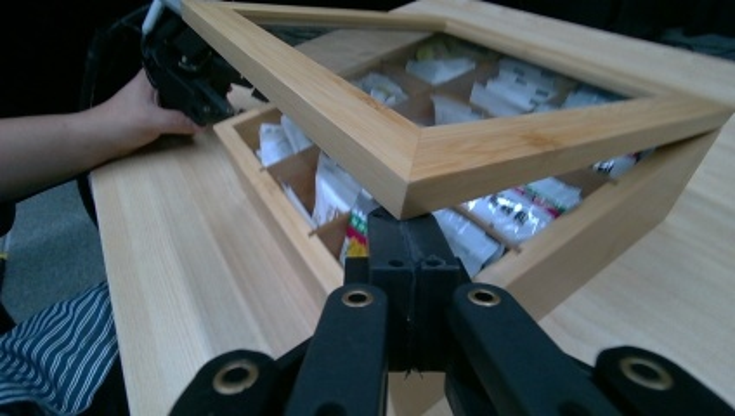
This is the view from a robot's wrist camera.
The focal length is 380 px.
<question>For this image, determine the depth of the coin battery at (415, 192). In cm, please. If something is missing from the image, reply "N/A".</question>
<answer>N/A</answer>
<question>Give the pixel coordinates of the glazed wooden lid. If something is missing from the image, reply "N/A".</question>
<answer>(484, 130)</answer>
